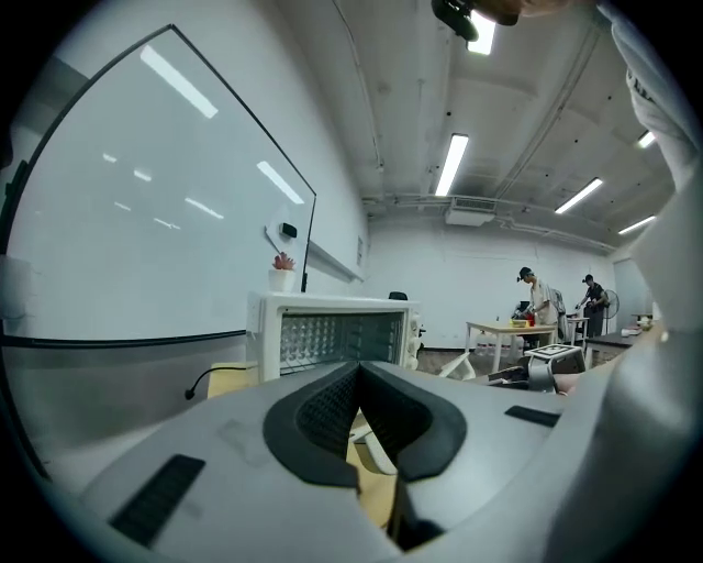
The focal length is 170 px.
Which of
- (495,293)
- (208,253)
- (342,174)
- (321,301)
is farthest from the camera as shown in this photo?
(495,293)

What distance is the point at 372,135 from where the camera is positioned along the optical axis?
5.261ft

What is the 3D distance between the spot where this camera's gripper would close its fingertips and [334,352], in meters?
0.483

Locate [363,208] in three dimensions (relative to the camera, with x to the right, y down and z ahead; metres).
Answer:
(0.173, -1.460, 3.168)

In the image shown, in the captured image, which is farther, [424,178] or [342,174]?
[424,178]

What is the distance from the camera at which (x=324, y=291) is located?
1.952 meters

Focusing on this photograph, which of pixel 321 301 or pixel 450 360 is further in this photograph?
pixel 450 360

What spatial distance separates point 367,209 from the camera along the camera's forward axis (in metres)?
3.481

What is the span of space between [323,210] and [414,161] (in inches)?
75.06

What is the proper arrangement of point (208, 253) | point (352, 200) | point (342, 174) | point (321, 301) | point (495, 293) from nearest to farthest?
point (321, 301)
point (208, 253)
point (342, 174)
point (352, 200)
point (495, 293)

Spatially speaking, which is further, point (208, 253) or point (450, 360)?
point (450, 360)

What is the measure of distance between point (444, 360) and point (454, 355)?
1.231 feet

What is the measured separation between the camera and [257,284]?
643 mm

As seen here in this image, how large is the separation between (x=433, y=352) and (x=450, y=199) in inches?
121.97

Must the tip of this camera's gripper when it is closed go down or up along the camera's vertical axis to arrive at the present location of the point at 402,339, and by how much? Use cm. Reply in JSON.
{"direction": "down", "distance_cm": 10.0}

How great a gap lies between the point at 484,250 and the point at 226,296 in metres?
4.305

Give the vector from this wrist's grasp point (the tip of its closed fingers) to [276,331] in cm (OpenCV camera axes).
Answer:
(-11.5, 1.6, 10.1)

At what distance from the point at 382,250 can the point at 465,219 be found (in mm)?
1889

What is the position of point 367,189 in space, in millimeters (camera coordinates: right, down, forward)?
(240, -1688, 2832)

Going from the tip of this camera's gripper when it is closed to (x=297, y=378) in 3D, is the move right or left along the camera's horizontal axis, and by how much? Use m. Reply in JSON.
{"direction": "left", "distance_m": 0.038}

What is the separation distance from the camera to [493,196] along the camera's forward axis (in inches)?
107.41

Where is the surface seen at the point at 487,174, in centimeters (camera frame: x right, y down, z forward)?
(243.3, -196.3, 224.6)

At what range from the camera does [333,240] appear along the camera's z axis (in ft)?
5.915

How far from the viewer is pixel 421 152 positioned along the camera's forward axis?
2.043 meters

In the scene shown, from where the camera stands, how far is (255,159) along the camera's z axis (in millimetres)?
534

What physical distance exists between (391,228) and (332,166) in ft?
7.609

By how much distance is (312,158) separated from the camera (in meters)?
1.221
